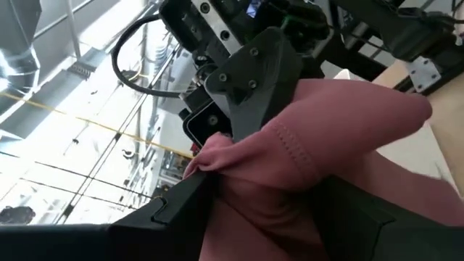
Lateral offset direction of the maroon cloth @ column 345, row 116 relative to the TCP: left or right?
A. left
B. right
B
